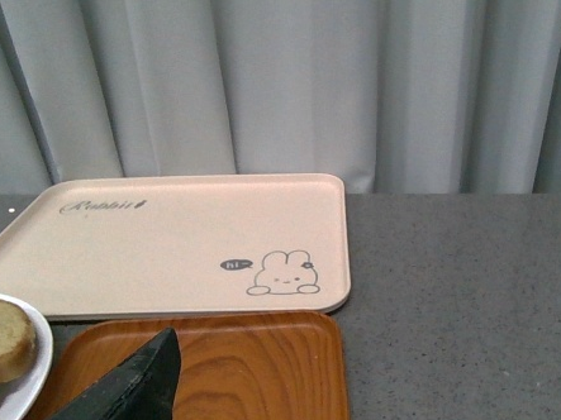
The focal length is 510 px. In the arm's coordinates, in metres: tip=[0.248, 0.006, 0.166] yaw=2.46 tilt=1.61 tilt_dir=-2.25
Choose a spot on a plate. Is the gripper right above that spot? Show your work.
Plate: pixel (4, 404)
Where the gripper would land: below the picture
Offset right in the picture: about -0.244 m
Offset up in the picture: about 0.167 m
Picture right, in the arm's axes = (cos(yaw), sin(yaw)) = (cos(2.46), sin(2.46)) = (-0.777, 0.630)
Picture up, in the arm's axes = (-sin(yaw), cos(yaw)) = (-0.630, -0.777)
Move = offset right * picture right + offset up * picture up = -0.244 * (-0.777, 0.630) + 0.167 * (-0.630, -0.777) = (0.084, -0.283) m
New position = tip + move = (0.248, 0.006) + (0.084, -0.283) = (0.332, -0.277) m
Length of the move = sqrt(0.084^2 + (-0.283)^2) = 0.295 m
Lined up (within 0.02 m)? 0.295 >= 0.02, so no
